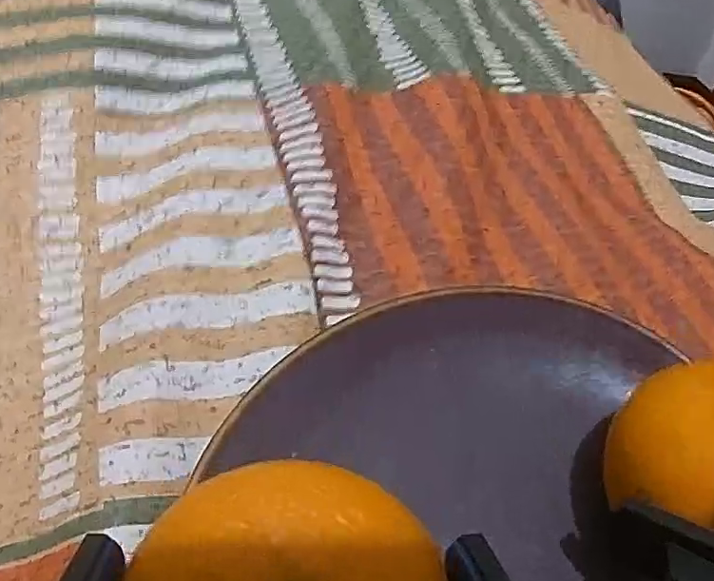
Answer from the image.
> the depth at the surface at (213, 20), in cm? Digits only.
29
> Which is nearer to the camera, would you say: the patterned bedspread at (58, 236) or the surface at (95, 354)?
surface at (95, 354)
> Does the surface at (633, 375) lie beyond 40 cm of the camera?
no
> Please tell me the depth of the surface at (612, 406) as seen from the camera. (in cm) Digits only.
17
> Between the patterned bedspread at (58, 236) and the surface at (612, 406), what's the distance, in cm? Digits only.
20
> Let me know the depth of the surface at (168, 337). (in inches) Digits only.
7
